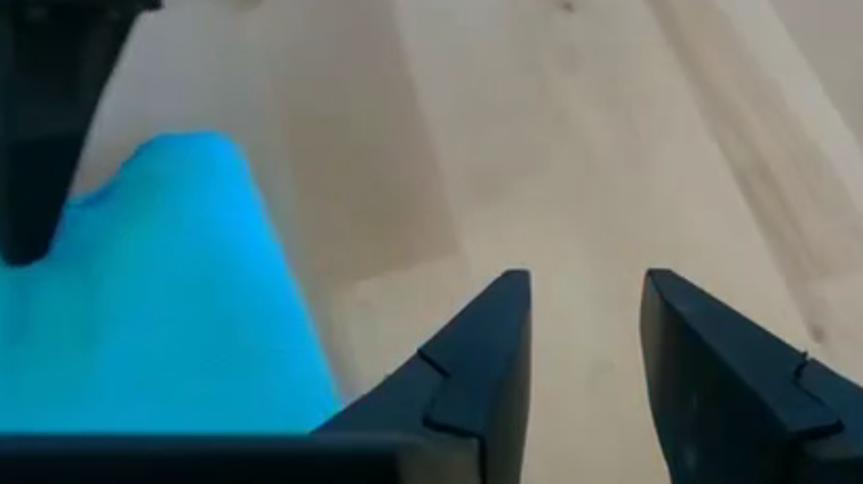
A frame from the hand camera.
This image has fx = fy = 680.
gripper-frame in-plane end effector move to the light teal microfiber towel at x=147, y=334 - 11.0 centimetres to the left, then 4.2 centimetres down
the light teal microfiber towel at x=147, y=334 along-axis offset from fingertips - 5.9 centimetres
